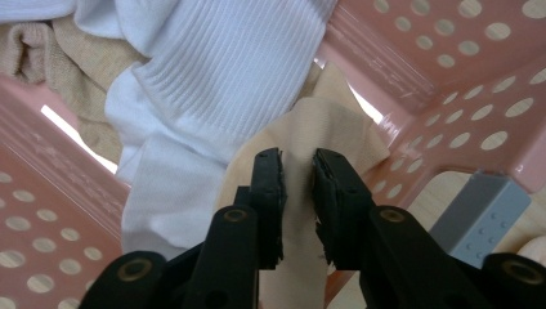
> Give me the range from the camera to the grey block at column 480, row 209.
Depth: 8.5 cm.
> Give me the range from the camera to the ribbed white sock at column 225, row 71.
Depth: 14.0 cm.
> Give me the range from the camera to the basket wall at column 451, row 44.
Depth: 13.5 cm.
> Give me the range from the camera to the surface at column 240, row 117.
Depth: 14.0 cm.
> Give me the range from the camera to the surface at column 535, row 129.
Depth: 8.7 cm.
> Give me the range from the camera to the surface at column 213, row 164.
Depth: 14.3 cm.
